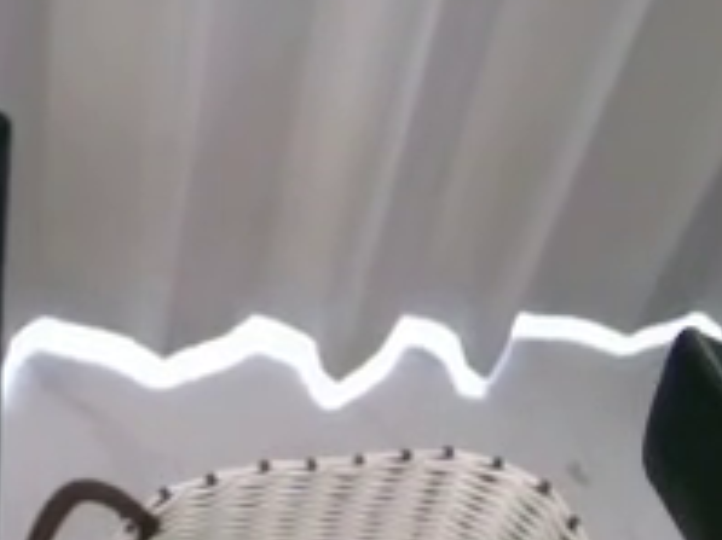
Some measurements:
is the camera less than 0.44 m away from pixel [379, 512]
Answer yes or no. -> no
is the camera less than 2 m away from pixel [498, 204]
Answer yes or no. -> yes
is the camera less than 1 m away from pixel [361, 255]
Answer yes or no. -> no
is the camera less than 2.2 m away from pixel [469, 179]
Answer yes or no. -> yes
